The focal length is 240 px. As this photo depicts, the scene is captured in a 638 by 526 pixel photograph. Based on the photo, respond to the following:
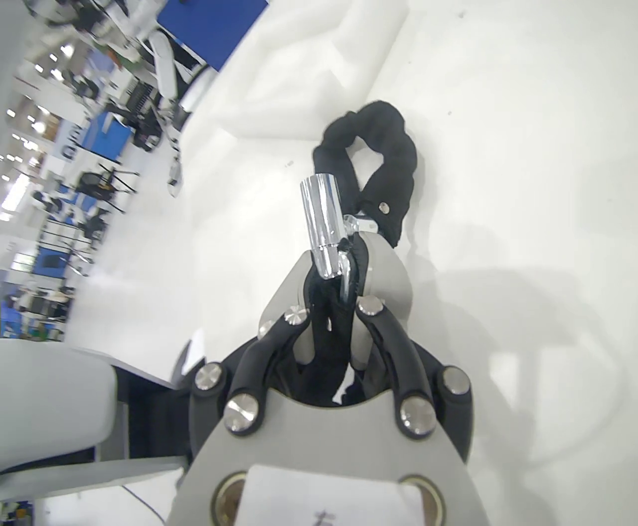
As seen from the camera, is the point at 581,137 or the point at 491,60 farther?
the point at 491,60

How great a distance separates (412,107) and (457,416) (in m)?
0.207

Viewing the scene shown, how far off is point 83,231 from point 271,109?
247.21 inches

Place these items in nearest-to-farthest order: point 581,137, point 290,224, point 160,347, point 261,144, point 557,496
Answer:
1. point 557,496
2. point 581,137
3. point 290,224
4. point 261,144
5. point 160,347

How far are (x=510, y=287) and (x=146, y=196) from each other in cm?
448.0

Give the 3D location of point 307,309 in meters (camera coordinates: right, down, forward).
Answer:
(-0.007, 0.020, 0.087)

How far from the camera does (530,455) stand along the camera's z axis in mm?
98

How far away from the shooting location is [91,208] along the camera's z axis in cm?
431.7

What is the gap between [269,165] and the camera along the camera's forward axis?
28.7 centimetres

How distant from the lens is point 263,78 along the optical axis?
0.342m

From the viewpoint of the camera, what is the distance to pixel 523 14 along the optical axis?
15.3 centimetres

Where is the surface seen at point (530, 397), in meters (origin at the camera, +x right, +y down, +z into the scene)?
(0.092, 0.065, 0.104)

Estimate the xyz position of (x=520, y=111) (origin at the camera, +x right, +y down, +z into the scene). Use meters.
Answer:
(0.118, -0.087, 0.140)

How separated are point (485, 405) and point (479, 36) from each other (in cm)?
24.8

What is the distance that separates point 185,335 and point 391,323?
2.122 metres

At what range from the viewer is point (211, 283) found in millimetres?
292

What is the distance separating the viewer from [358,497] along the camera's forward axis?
4.4 cm

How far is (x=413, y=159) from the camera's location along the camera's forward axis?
153 millimetres

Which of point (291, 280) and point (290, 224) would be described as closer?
point (291, 280)

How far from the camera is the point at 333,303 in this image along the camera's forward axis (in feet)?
0.344

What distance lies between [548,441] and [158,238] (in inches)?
130.76

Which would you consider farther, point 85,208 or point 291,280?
point 85,208

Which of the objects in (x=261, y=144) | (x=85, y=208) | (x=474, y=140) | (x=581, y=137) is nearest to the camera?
(x=581, y=137)
